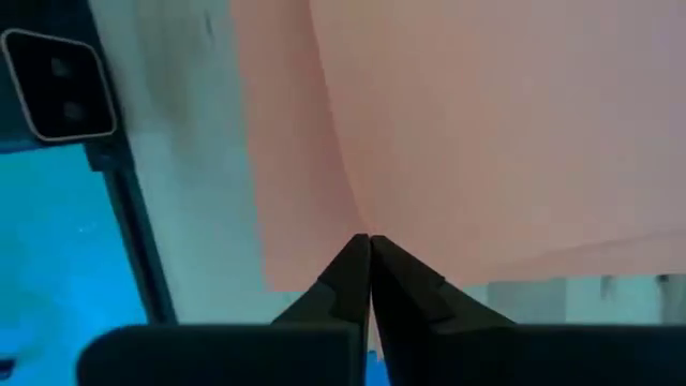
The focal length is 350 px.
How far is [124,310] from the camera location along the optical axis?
217 millimetres

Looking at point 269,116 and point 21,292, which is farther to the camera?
point 21,292

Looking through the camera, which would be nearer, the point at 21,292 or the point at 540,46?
the point at 540,46

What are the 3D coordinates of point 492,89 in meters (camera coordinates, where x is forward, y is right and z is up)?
(0.172, 0.075, 0.052)

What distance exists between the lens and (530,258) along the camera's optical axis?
0.635 feet

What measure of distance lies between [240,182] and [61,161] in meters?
0.103

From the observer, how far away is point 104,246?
0.206 meters

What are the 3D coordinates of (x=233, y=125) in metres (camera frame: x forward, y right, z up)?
(0.183, -0.057, 0.036)

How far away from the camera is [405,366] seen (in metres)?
0.075

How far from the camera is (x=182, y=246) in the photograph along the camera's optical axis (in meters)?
0.203

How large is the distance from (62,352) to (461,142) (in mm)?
284

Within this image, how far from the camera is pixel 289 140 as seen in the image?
18.4cm

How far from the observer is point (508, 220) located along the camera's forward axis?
0.618ft

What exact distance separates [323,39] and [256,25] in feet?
0.109

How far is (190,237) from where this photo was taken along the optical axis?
0.201m

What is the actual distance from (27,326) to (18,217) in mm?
76

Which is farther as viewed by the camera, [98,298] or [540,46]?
[98,298]

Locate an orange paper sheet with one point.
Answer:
(483,118)
